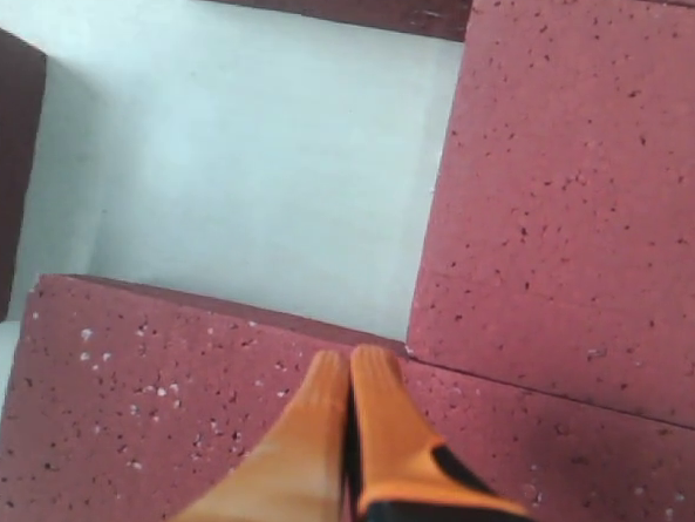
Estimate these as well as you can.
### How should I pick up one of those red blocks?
Grip it firmly by opposite sides

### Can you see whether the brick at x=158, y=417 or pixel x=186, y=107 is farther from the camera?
pixel x=186, y=107

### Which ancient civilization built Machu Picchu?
Machu Picchu was built by the Inca civilization in the 15th century.

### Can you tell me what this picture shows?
An orange gripper is positioned over reddish, speckled blocks arranged around an open patch of pale surface.

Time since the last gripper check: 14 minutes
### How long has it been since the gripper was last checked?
It has been 14 minutes since the last gripper check.

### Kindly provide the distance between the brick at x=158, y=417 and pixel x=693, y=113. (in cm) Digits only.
18.7

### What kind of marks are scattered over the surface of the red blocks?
Small dark and pale speckles

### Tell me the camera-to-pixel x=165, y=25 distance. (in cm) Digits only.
24.5

